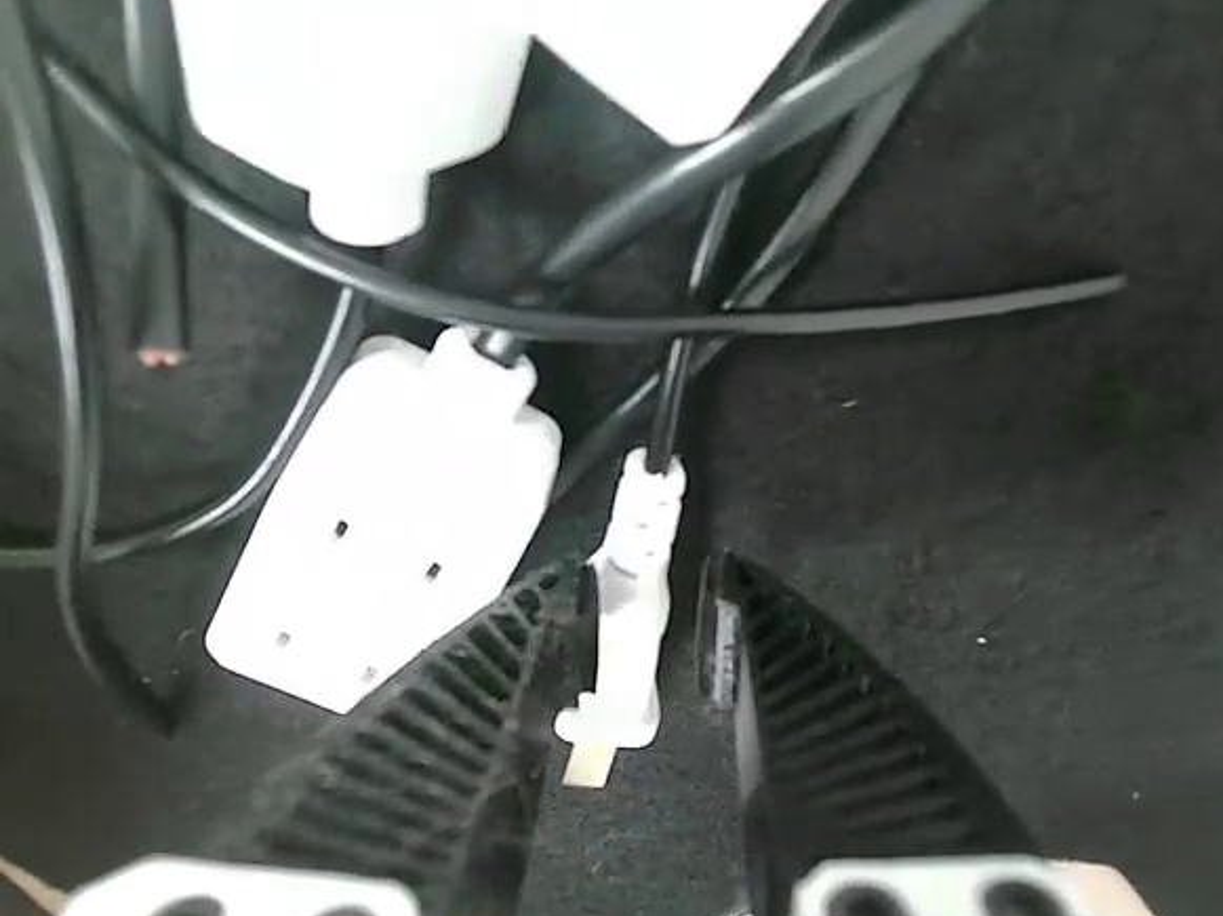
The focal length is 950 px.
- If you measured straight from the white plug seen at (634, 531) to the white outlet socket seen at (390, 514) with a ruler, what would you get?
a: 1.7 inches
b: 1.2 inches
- b: 1.2 inches
